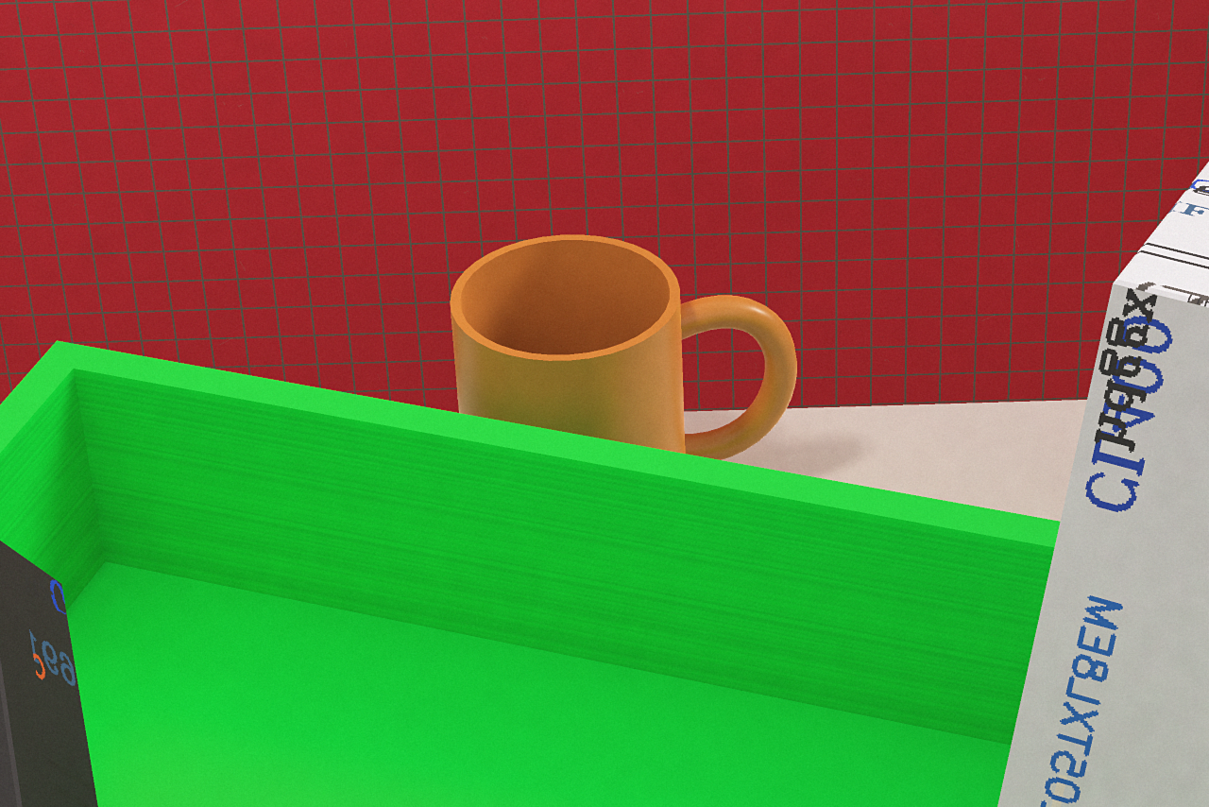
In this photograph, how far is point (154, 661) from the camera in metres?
0.94

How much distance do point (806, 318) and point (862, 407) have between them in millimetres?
258

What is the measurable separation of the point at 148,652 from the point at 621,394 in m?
0.16

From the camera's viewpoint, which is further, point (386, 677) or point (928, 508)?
point (386, 677)

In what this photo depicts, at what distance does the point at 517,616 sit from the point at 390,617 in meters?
0.04

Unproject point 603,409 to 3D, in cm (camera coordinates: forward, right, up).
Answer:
(92.9, 0.0, -0.2)

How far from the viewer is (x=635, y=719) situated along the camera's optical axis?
91.1cm

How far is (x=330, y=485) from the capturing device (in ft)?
3.05

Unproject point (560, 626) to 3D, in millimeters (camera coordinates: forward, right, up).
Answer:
(930, -13, -65)

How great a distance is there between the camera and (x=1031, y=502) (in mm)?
992

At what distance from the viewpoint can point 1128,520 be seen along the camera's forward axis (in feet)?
1.97

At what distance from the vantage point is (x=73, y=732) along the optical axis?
754 millimetres

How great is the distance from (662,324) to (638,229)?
1.119 ft

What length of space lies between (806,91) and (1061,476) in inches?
10.98

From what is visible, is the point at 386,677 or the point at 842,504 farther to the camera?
the point at 386,677

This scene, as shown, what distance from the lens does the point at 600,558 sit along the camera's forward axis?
2.983 feet

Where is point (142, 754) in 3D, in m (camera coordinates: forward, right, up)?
(0.907, -0.131, -0.100)

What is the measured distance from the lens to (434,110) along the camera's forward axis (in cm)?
123.8

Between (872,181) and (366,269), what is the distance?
205 mm

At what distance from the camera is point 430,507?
921 millimetres
